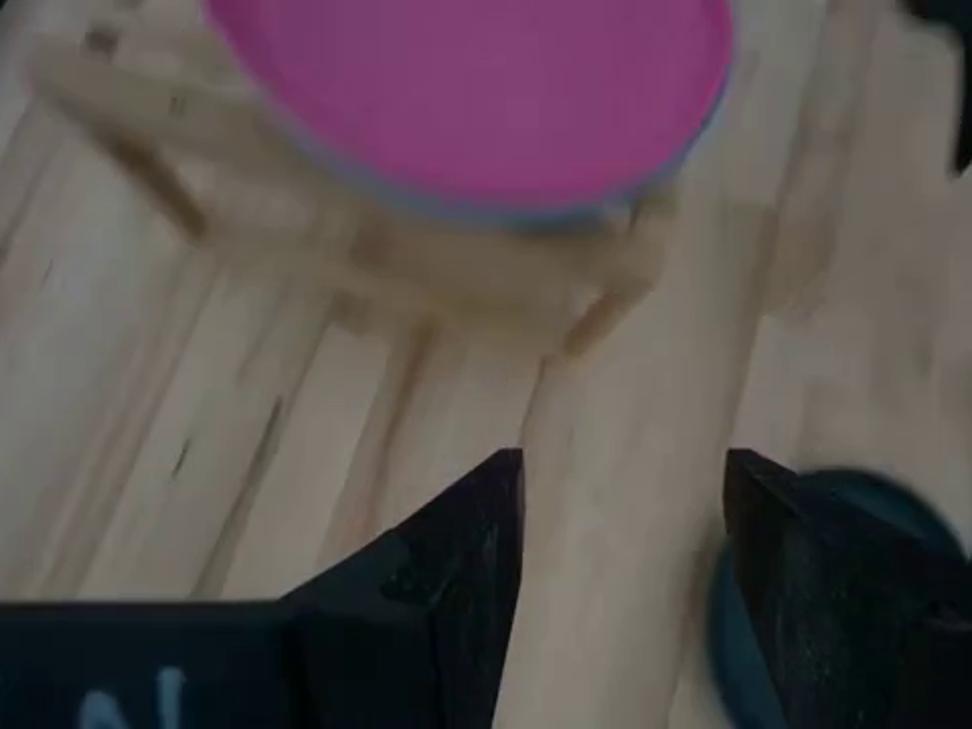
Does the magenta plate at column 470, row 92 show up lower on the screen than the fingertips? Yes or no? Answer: no
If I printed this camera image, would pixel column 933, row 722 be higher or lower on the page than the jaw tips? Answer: lower
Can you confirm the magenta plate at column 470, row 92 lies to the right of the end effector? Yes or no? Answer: no
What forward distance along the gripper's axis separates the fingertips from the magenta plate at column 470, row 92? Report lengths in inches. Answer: 6.3 inches
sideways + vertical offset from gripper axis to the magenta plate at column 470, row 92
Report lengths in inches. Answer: 1.9 inches left / 2.8 inches up
